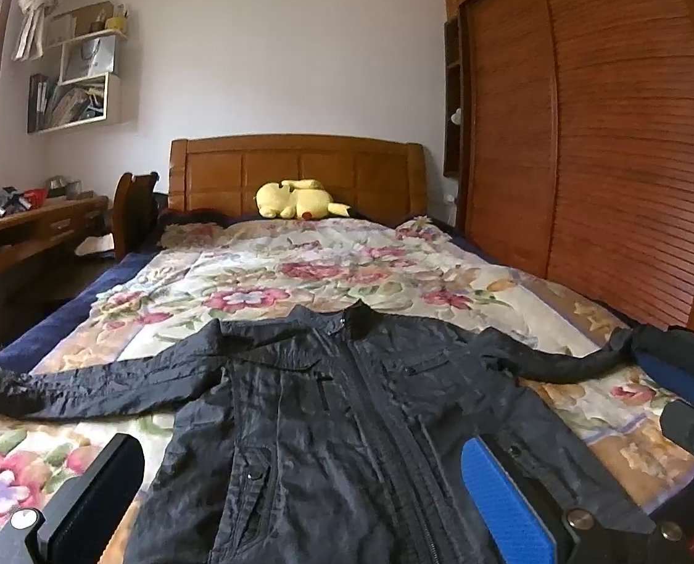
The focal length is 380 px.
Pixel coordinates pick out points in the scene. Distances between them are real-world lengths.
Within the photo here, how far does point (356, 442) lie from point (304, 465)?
68 mm

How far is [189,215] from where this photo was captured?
1.65 m

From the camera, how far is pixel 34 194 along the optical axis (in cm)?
128.9

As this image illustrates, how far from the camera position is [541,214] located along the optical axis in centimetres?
129.5

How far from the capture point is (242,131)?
1.90m

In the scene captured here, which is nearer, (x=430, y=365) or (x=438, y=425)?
(x=438, y=425)

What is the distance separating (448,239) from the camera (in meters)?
1.75

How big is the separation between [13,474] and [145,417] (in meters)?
0.20

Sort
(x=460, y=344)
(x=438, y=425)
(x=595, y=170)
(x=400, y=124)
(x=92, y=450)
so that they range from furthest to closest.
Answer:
(x=400, y=124), (x=595, y=170), (x=460, y=344), (x=438, y=425), (x=92, y=450)

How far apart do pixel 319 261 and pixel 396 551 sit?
110.8 cm

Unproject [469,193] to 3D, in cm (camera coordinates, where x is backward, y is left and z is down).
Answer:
(-181.9, -62.1, -45.5)

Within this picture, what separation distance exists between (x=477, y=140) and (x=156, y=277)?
153.9 centimetres

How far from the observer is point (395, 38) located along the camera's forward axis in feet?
6.16

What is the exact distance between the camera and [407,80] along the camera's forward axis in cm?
196.7

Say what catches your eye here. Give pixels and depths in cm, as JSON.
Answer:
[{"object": "black jacket", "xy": [311, 474], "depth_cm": 33.5}, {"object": "yellow plush toy", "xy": [299, 199], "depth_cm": 181.0}, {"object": "flowered quilt", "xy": [250, 282], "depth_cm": 102.5}, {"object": "wooden headboard", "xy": [299, 165], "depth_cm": 195.0}, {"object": "bed", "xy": [589, 313], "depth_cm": 78.8}]

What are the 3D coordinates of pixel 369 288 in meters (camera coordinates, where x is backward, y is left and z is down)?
(-1.016, -0.061, 0.017)

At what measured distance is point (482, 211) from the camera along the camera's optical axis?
1.72 meters

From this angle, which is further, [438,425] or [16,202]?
[16,202]
